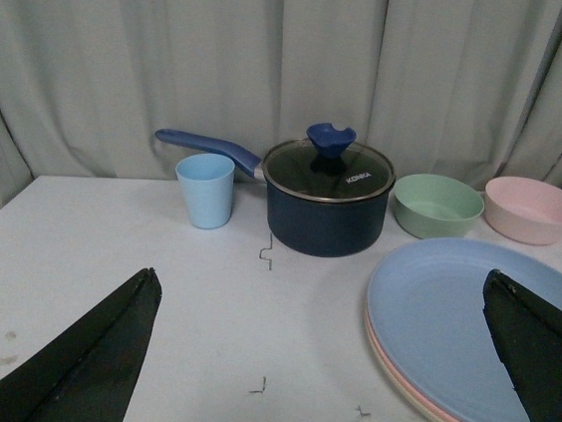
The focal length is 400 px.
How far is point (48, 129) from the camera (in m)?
0.587
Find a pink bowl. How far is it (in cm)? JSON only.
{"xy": [528, 202], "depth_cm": 59.6}
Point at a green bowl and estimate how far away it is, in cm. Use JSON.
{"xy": [434, 207], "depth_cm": 59.1}
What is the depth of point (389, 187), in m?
0.476
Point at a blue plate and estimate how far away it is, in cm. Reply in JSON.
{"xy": [423, 301], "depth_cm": 42.2}
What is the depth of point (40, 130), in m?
0.592
